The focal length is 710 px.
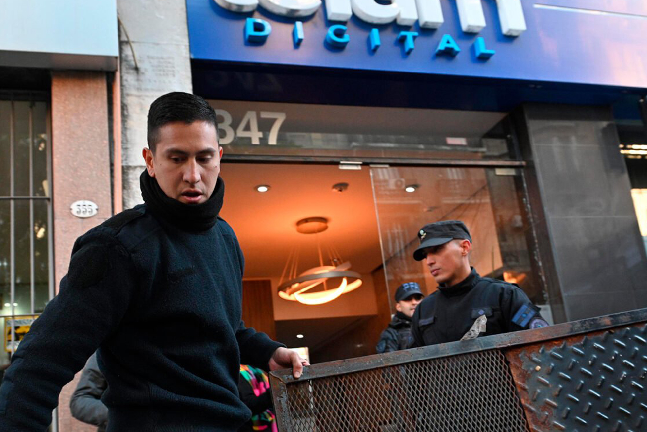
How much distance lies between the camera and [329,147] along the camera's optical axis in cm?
703

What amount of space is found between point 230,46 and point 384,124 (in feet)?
6.37

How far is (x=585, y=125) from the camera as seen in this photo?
747 cm

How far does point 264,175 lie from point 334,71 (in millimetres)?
1638

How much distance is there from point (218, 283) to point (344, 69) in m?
4.58

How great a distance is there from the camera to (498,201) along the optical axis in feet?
24.1

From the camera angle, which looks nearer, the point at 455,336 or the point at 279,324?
the point at 455,336

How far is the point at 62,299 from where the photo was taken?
1715 mm

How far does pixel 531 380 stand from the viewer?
202 centimetres

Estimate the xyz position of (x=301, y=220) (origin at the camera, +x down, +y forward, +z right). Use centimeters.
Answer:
(6, 951, -29)

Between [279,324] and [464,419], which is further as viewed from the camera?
[279,324]

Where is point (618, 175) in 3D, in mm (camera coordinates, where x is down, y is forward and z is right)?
(-423, 7330, 3083)

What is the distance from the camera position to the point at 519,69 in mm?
6911

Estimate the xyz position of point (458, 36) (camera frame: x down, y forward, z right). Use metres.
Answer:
(-1.71, 6.81, 1.29)

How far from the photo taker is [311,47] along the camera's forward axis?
248 inches

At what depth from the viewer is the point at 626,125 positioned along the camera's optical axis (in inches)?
316

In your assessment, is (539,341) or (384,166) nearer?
(539,341)

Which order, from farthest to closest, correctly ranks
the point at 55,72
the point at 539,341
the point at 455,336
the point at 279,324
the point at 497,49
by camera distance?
1. the point at 279,324
2. the point at 497,49
3. the point at 55,72
4. the point at 455,336
5. the point at 539,341

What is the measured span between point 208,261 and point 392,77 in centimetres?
486

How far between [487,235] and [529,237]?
1.41 feet

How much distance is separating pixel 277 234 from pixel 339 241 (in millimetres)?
1040

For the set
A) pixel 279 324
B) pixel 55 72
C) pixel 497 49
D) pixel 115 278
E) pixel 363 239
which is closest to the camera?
pixel 115 278

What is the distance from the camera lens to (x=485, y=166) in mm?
7390
